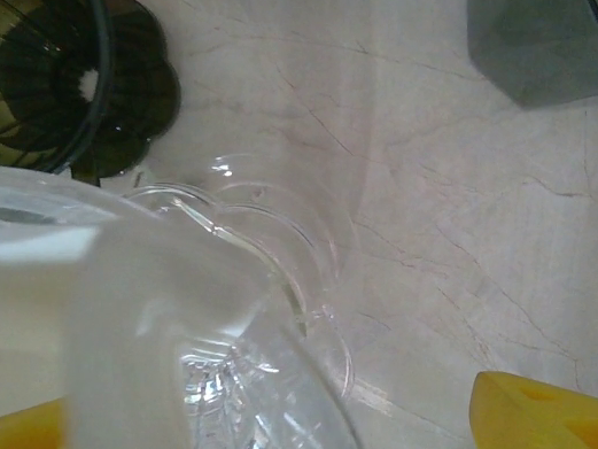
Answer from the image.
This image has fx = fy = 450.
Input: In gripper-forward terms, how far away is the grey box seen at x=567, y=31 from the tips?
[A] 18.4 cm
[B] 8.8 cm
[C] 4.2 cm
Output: B
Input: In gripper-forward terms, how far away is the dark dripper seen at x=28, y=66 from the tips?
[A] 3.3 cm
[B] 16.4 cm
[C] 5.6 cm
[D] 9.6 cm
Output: B
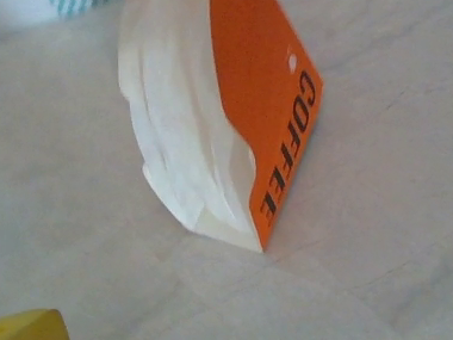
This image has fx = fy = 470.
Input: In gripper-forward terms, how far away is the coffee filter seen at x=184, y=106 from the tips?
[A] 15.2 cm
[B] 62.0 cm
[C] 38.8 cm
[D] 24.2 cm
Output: A
